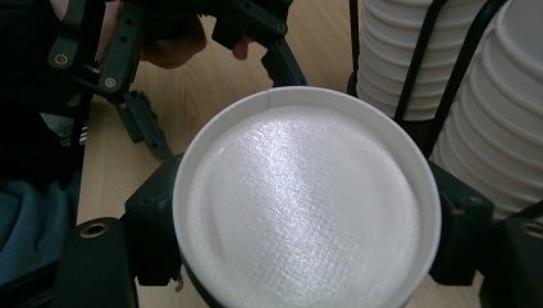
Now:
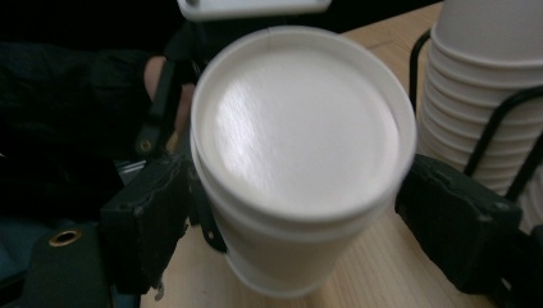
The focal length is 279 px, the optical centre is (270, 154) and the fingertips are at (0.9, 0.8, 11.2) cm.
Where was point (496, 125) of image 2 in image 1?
[427, 35]
